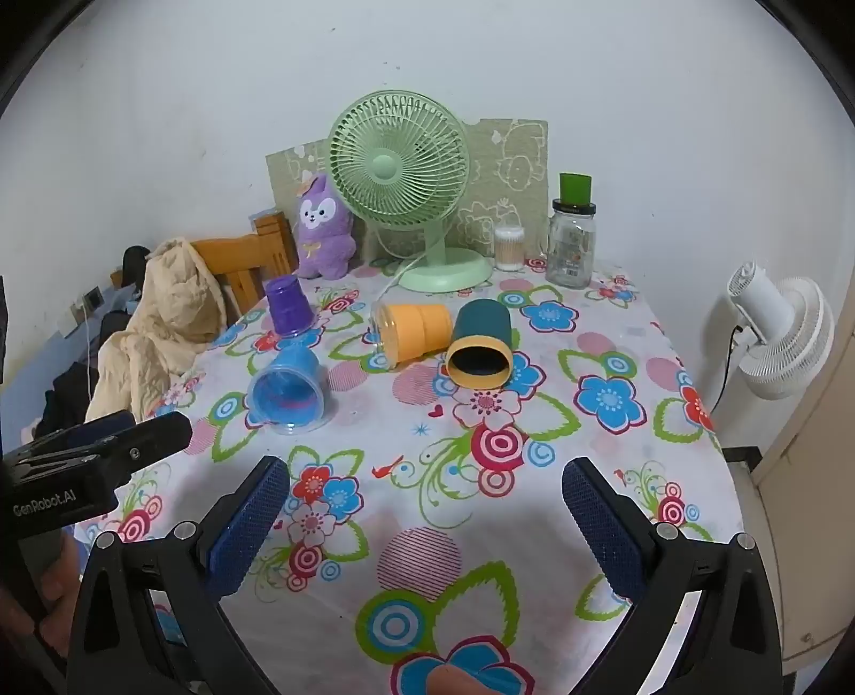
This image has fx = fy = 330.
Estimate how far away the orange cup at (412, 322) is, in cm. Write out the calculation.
Physical span ≈ 6.0 cm
Endpoints: (406, 303), (424, 355)
Span in the image = √((424 - 406)² + (355 - 303)²) = 55 px
Depth = focal length × physical span / span in the image = 330 × 6.0 / 55 = 36.0 cm
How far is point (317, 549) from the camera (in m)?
0.214
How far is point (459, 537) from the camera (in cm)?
21.6
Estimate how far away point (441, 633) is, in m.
0.159
